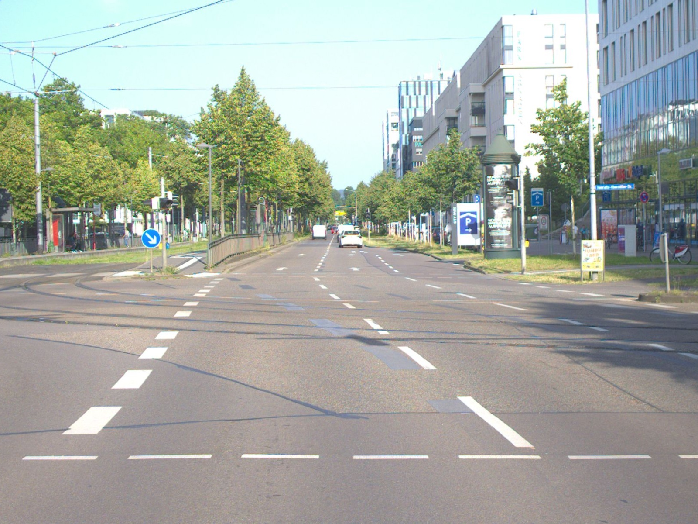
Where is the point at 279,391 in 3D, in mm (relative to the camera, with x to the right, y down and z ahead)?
(-629, 1154, 13481)

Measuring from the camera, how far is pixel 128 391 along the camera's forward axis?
1341 cm

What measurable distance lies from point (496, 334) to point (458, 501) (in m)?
12.0

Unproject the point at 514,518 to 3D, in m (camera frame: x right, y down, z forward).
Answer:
(0.87, 1.33, 7.82)

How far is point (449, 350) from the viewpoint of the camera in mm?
17276

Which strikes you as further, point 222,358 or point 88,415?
point 222,358

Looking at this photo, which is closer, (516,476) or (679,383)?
(516,476)

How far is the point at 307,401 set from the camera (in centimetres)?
1279

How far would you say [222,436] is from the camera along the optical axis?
34.9 feet

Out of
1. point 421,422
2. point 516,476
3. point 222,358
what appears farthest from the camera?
point 222,358

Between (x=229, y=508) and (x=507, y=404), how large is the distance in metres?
4.86

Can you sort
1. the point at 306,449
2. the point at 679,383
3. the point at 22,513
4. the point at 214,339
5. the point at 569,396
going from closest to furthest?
the point at 22,513
the point at 306,449
the point at 569,396
the point at 679,383
the point at 214,339

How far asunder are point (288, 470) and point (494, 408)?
3.32m

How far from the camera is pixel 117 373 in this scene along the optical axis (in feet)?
49.3

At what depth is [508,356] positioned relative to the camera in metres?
16.6

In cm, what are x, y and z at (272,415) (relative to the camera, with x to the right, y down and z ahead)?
(-61, 120, 1179)

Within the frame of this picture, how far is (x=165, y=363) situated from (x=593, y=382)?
4743 mm

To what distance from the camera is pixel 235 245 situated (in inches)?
2316

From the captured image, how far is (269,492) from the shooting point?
8448 mm

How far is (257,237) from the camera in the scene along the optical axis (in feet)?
240

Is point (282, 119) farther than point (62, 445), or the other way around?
point (282, 119)

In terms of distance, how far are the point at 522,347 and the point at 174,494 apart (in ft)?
32.6

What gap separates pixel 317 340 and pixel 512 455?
925 cm
